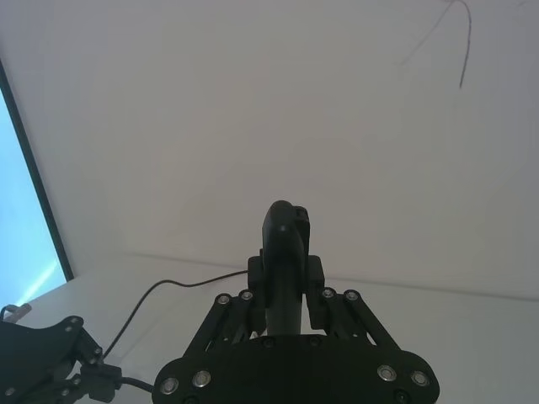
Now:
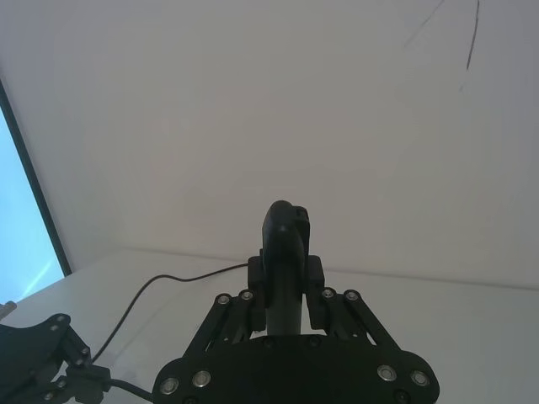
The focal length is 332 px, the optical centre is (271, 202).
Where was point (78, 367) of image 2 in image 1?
[91, 366]
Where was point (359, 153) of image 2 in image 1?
[358, 164]
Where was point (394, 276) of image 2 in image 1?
[391, 283]
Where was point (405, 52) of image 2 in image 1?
[402, 69]
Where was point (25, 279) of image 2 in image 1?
[27, 283]
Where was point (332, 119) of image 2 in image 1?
[332, 130]
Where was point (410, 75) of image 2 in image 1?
[407, 90]
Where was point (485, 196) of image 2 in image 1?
[478, 206]
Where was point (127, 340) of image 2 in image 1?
[131, 343]
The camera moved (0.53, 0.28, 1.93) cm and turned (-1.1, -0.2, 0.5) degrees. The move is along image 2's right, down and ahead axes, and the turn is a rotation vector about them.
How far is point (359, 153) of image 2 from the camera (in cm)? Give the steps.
Match in image 1: (358, 164)
Lens distortion: small
Without the rotation = (358, 164) rotated by (1.1, 0.2, -0.5) degrees = (359, 157)
Disparity in y = 157 - 153 = 4 px, too small to triangulate
Depth ≈ 51.4 cm
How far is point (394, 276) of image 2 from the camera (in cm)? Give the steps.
Match in image 1: (391, 283)
Lens distortion: small
Without the rotation = (391, 283) rotated by (1.1, 0.2, -0.5) degrees = (392, 275)
Disparity in x = 392 - 394 = -2 px, too small to triangulate
Depth ≈ 57.6 cm
